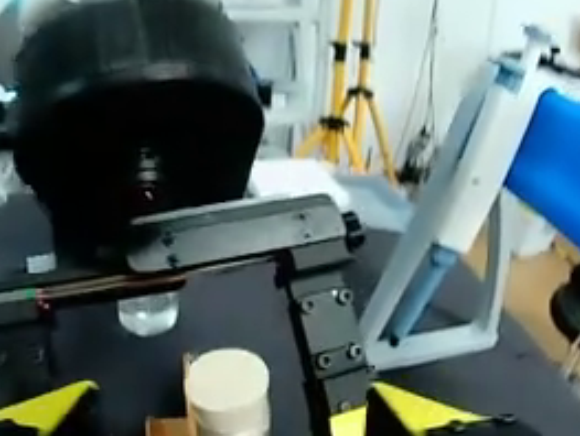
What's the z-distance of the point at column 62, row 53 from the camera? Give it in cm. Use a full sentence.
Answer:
Along the camera's viewing axis, the point at column 62, row 53 is 9.2cm out.
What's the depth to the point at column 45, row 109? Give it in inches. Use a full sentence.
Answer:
From where the picture was taken, the point at column 45, row 109 is about 3.5in away.
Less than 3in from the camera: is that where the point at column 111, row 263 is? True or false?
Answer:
false
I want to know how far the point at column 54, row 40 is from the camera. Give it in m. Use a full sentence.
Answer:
Along the camera's viewing axis, the point at column 54, row 40 is 0.095m out.
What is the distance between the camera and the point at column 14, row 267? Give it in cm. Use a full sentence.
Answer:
The depth of the point at column 14, row 267 is 48.0cm.
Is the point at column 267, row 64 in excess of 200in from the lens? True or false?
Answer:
false
